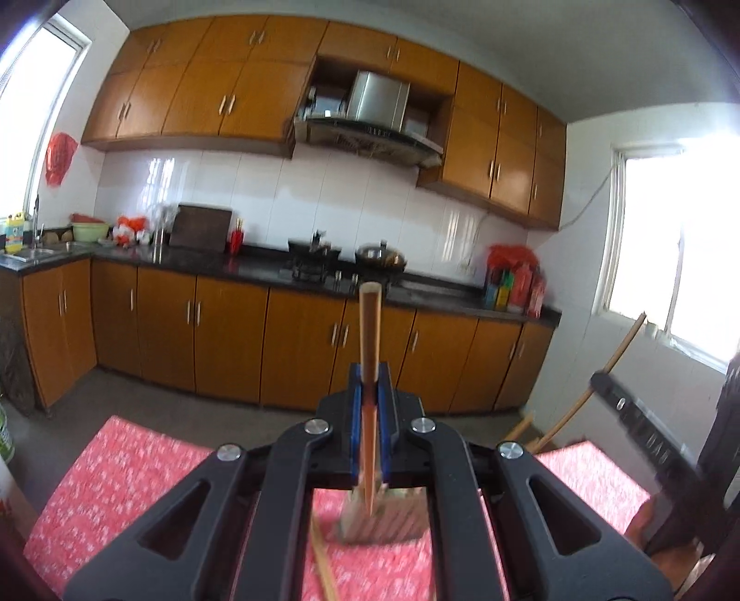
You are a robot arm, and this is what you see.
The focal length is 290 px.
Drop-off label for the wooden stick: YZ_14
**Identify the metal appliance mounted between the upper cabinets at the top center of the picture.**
It is a range hood.

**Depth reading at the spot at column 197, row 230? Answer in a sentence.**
The photo places the spot at column 197, row 230 at a depth of 5.1 ft.

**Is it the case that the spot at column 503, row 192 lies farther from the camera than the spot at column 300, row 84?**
Yes

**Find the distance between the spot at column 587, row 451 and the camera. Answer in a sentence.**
The distance from the camera to the spot at column 587, row 451 is 1.8 ft.

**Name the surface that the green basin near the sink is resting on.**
The dark countertop

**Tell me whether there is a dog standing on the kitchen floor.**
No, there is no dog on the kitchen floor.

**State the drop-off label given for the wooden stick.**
The drop-off label for the wooden stick is YZ_14.

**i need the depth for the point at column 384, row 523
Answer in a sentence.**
The depth of the point at column 384, row 523 is 0.9 ft.

